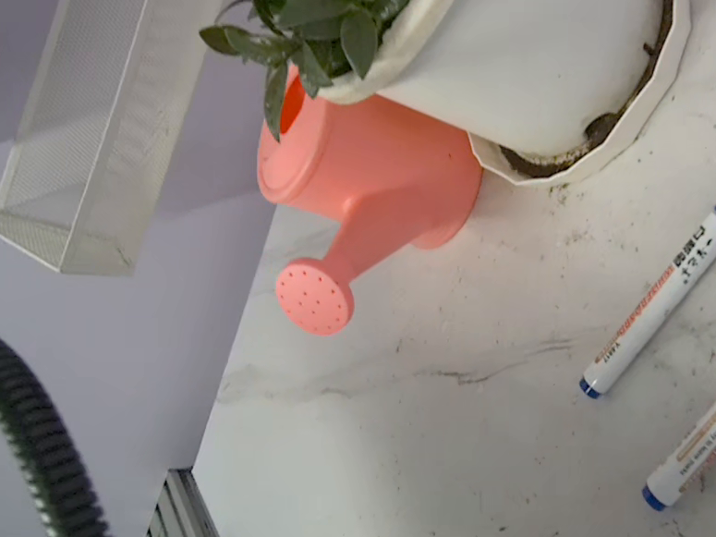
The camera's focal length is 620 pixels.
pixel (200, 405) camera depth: 793 mm
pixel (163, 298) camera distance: 741 mm
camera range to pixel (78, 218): 530 mm
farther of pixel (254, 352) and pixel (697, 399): Pixel (254, 352)
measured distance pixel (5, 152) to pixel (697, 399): 616 mm
